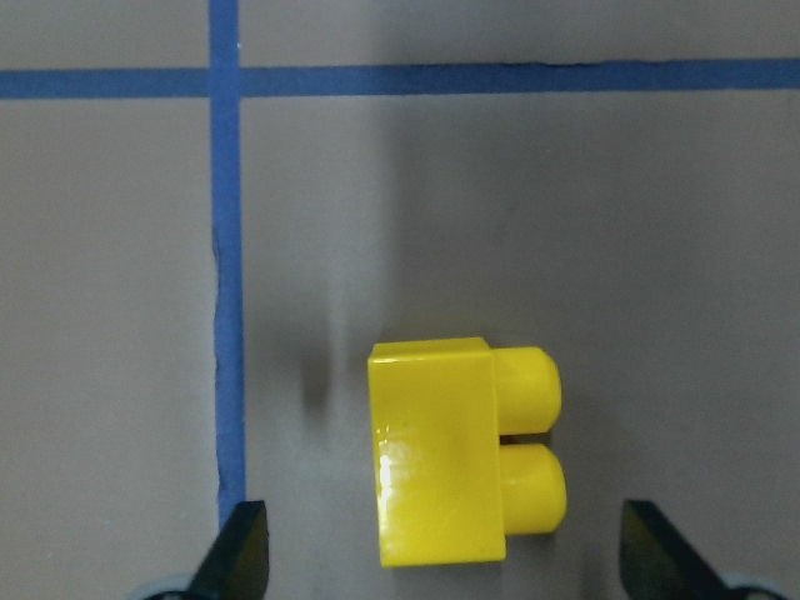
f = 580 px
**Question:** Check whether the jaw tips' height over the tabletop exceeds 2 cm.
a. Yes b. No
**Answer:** a

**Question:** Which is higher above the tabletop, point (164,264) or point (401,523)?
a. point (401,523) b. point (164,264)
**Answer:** a

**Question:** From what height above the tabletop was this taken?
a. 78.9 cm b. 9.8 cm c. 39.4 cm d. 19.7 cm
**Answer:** d

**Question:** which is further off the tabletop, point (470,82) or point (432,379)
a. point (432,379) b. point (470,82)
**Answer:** a

